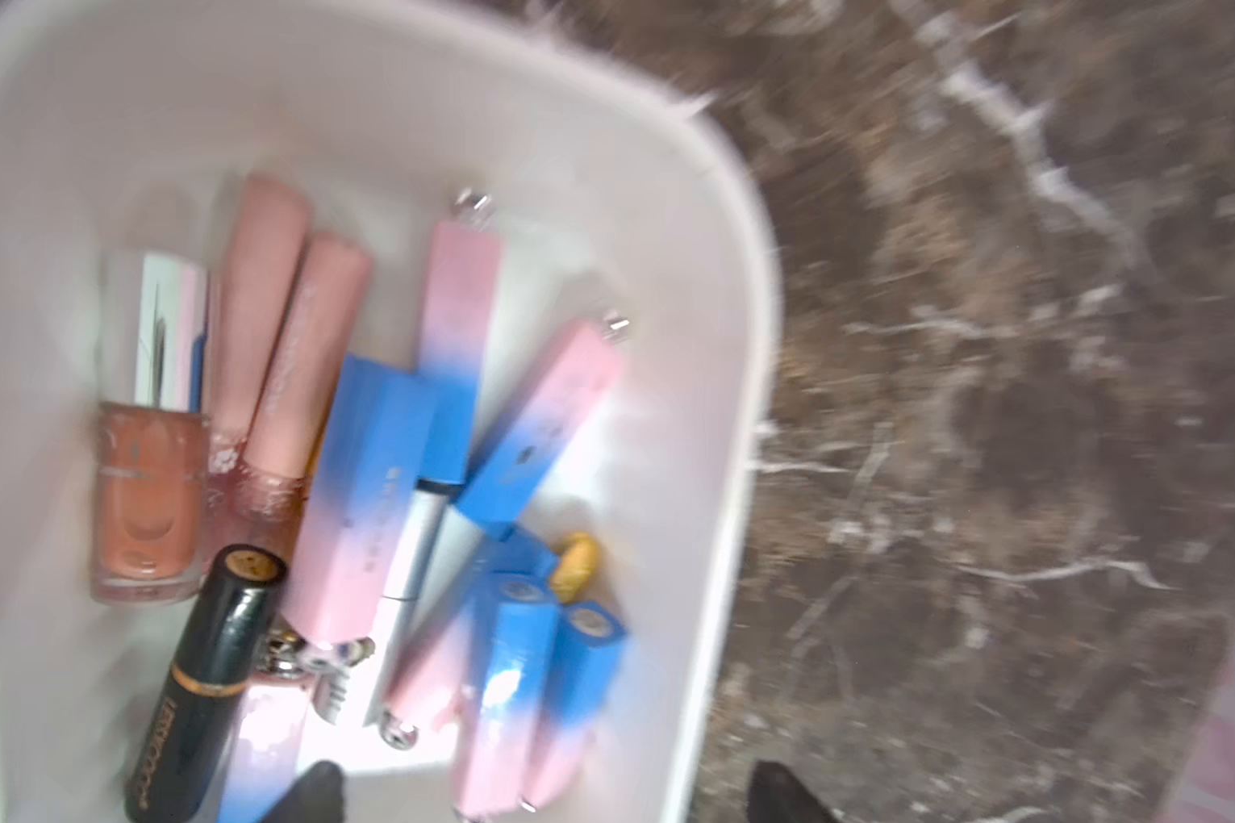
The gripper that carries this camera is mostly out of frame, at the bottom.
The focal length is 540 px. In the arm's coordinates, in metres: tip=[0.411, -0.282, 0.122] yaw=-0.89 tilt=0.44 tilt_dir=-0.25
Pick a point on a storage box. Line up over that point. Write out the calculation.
Storage box: pixel (742, 353)
Spot straight below the gripper: (448, 589)
Gap right in the picture ≈ 0.069 m
Gap up in the picture ≈ 0.070 m
Picture right, in the arm's axes = (cos(yaw), sin(yaw)) = (cos(-0.89), sin(-0.89)) = (0.629, -0.777)
Picture up, in the arm's axes = (-sin(yaw), cos(yaw)) = (0.777, 0.629)
Move = gap right × picture right + gap up × picture up = 0.069 × (0.629, -0.777) + 0.070 × (0.777, 0.629) = (0.098, -0.010) m
New position = tip + move = (0.411, -0.282) + (0.098, -0.010) = (0.509, -0.292) m
Distance to move = √(0.098² + (-0.010)²) = 0.099 m
Lined up to begin with (within 0.02 m)? 0.099 ≥ 0.02, so no
